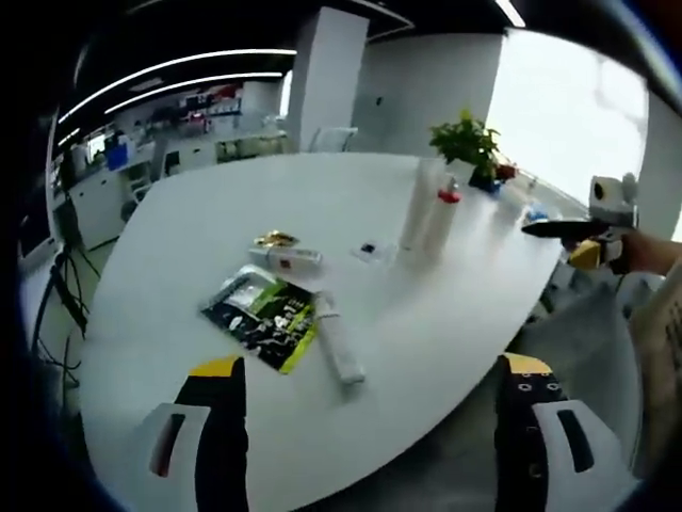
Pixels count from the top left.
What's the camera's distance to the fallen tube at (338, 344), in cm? That's 22.7 cm.
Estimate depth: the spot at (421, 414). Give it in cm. I'd estimate 19.0 cm.
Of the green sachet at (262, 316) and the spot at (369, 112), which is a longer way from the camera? Probably the spot at (369, 112).
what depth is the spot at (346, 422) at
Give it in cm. Looks like 17.7 cm.
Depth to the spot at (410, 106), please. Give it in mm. Roughly 2450 mm from the viewpoint.
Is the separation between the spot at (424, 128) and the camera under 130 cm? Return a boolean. false
